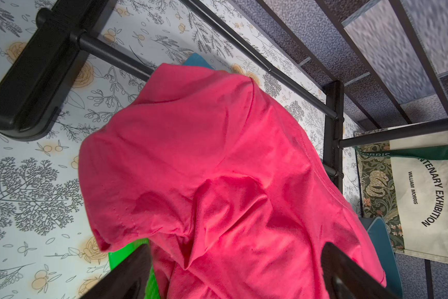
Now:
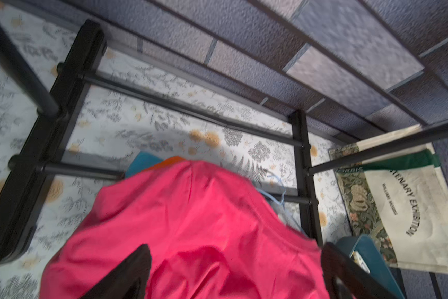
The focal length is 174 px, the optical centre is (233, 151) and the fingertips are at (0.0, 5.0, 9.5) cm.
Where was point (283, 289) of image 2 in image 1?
[329, 236]
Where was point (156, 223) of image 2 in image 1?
[215, 128]
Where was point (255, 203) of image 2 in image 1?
[306, 147]
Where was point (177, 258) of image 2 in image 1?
[221, 182]
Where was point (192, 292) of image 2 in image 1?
[236, 217]
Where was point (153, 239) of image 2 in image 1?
[207, 146]
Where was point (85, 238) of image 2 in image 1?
[138, 116]
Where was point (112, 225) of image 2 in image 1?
[170, 110]
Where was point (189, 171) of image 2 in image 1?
[250, 87]
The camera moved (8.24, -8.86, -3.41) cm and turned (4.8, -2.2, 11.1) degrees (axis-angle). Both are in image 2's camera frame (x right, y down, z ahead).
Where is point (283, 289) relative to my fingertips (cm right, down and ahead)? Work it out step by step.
Same point in image 1: (329, 236)
Lens distortion: small
Without the rotation = (329, 236) rotated by (-4.8, 2.2, -11.1) degrees = (359, 235)
Shift in x = 359 - 283 = 76 px
Pixels from centre = 359 - 233 = 126 px
Depth = (focal length * move right - pixels from centre * move ahead) / shift = (174 * 8.24 - 126 * (-3.41)) / 76 = (1433.76 - (-429.66)) / 76 = 1863.42 / 76 = 24.5 cm
Right of the camera ~ 7.0 cm
Down from the camera ~ 18.1 cm
From the fingertips = (right, down, depth) - fingertips = (7.0, 18.1, 24.5) - (0.0, 5.0, 9.5) = (7.0, 13.1, 15.0) cm
Between the fingers? no
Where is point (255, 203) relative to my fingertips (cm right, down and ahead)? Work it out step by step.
Same point in image 1: (306, 147)
Lens distortion: small
Without the rotation = (306, 147) rotated by (-4.8, 2.2, -11.1) degrees = (313, 147)
Shift in x = 313 - 255 = 58 px
Pixels from centre = 313 - 233 = 80 px
Depth = (focal length * move right - pixels from centre * move ahead) / shift = (174 * 8.24 - 80 * (-3.41)) / 58 = (1433.76 - (-272.8)) / 58 = 1706.56 / 58 = 29.4 cm
Right of the camera ~ 3.7 cm
Down from the camera ~ 8.2 cm
From the fingertips = (right, down, depth) - fingertips = (3.7, 8.2, 29.4) - (0.0, 5.0, 9.5) = (3.7, 3.2, 19.9) cm
Between the fingers? no
